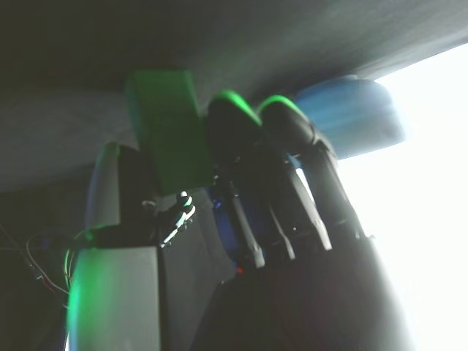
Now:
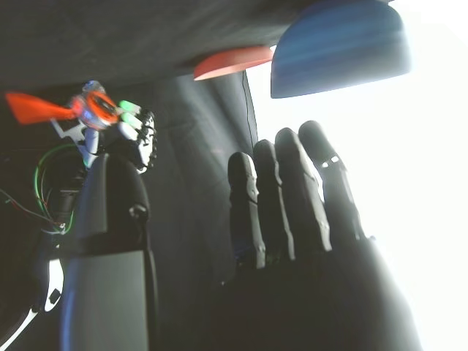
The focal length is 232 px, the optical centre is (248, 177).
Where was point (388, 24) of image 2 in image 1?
[377, 99]
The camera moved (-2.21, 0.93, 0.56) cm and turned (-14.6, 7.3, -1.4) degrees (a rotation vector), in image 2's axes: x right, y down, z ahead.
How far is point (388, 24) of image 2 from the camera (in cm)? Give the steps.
In image 1: (377, 99)
Lens distortion: too large to triangulate
Estimated depth ≈ 16.6 cm
